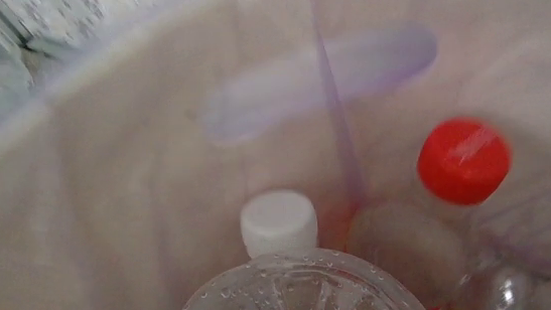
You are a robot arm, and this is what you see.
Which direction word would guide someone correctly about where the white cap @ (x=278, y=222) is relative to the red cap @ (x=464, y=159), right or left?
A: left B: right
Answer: A
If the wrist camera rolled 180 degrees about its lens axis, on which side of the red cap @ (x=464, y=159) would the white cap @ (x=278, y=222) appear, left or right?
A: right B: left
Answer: A
